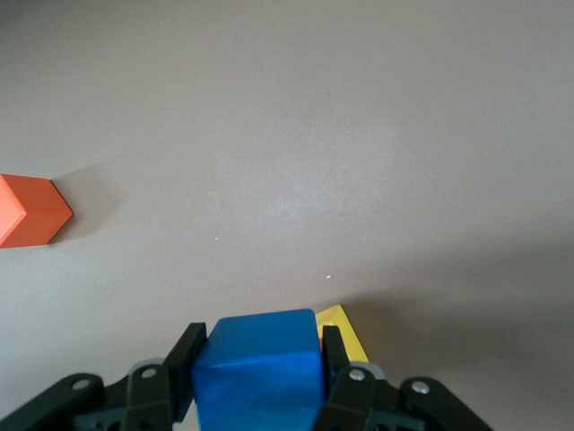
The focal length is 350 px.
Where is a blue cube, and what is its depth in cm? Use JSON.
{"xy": [257, 368], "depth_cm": 12.7}
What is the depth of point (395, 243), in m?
0.263
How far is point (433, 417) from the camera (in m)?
0.093
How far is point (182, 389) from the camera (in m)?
0.123
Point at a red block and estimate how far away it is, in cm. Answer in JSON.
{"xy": [34, 211], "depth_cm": 30.8}
